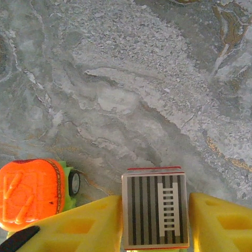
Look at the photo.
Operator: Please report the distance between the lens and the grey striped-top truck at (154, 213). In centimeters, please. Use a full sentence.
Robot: Measured from the camera, the grey striped-top truck at (154, 213) is 8.2cm away.
